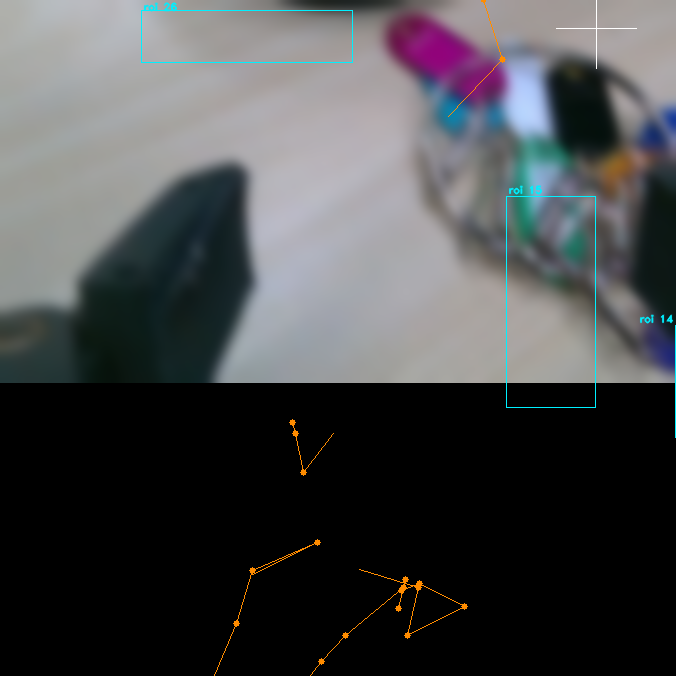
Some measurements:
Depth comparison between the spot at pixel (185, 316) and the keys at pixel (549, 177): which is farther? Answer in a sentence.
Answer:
Of the two, the spot at pixel (185, 316) and the keys at pixel (549, 177), the farther is the keys at pixel (549, 177).
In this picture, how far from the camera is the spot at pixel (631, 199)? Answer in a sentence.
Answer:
From the lens, the spot at pixel (631, 199) is about 0.188 metres away.
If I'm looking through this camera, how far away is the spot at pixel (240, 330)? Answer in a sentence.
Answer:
The camera sees the spot at pixel (240, 330) at a depth of 0.151 metres.
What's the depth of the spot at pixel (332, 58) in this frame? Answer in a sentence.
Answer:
The photo places the spot at pixel (332, 58) at a depth of 0.201 metres.
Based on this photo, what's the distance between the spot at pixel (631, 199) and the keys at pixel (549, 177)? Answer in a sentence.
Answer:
The segment joining the spot at pixel (631, 199) and the keys at pixel (549, 177) has a length of 0.030 metres.
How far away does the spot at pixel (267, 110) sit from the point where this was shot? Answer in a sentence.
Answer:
From the lens, the spot at pixel (267, 110) is about 0.185 metres away.
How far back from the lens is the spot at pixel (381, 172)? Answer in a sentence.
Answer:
The depth at the spot at pixel (381, 172) is 0.182 metres.
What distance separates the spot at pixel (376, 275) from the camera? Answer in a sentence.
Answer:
Looking through the camera, the spot at pixel (376, 275) is about 0.165 metres away.
